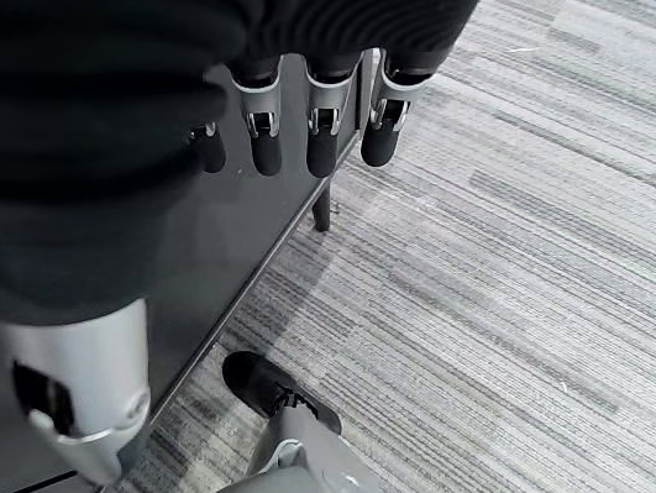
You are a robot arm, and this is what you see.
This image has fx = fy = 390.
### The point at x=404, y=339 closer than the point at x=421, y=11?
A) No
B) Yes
A) No

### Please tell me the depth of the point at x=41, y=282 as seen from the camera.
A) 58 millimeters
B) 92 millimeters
A) 58 millimeters

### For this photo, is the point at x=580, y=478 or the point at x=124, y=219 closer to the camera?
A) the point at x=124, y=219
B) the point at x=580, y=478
A) the point at x=124, y=219

